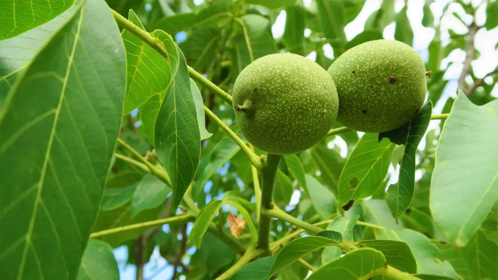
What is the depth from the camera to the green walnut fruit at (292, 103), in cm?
24.2
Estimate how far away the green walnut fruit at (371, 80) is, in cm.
25.3
